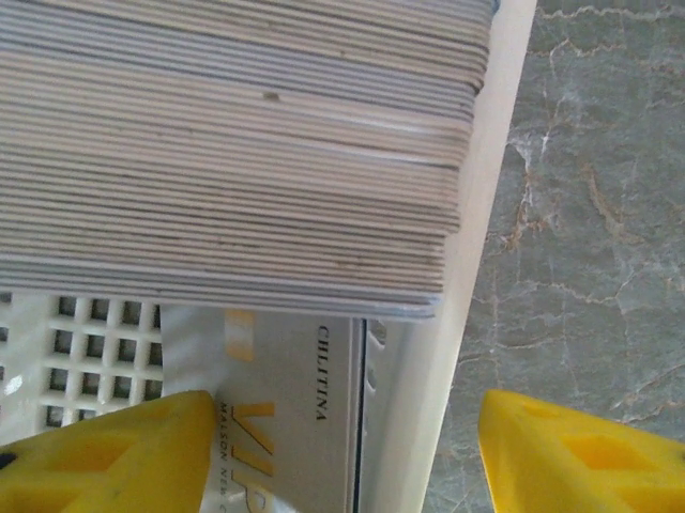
Input: To get the white perforated tray at pixel (64, 341) out of the picture by the longest sideways route, do I slide it left or right?
Output: Right
Input: If I pad the canvas so the white perforated tray at pixel (64, 341) ends up centred, which side needs the extra padding, left or right?
Output: Left
